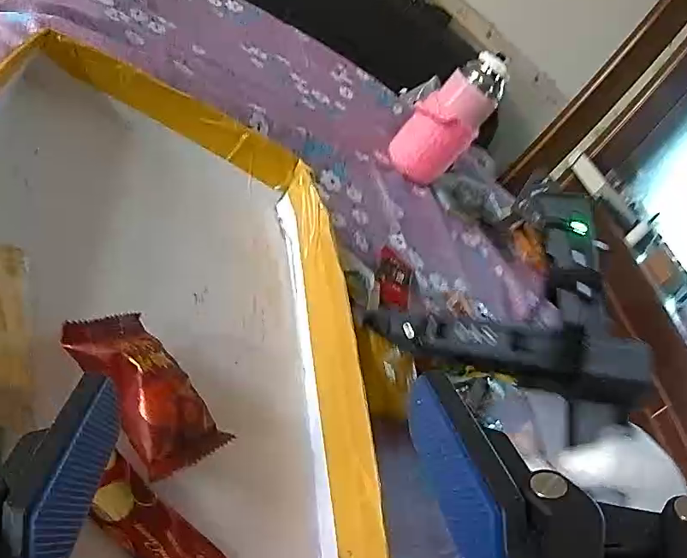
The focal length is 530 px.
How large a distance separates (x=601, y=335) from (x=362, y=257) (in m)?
0.246

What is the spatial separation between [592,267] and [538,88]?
1.955 meters

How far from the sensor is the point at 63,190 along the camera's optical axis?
0.265 m

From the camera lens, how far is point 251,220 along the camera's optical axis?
0.373 metres

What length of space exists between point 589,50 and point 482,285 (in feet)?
5.705

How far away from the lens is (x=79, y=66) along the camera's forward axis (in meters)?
0.303

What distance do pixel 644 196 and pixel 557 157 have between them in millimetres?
388

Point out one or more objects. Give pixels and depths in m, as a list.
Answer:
- red snack packet [153, 408]: 0.188 m
- yellow-rimmed box [341, 331]: 0.302 m
- pink-sleeved bottle [444, 117]: 0.616 m

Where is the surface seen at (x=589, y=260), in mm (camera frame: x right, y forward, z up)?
(132, 258, 8)

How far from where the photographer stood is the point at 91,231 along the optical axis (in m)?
0.263

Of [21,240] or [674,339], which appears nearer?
[21,240]

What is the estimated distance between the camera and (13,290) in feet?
0.647

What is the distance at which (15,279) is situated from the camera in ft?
0.665

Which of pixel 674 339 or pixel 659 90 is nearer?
pixel 674 339

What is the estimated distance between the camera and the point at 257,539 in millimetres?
216

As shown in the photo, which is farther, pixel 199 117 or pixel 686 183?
pixel 686 183

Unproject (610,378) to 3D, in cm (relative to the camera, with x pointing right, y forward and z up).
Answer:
(13.2, 23.2, -5.0)

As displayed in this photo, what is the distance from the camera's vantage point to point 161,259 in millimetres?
288
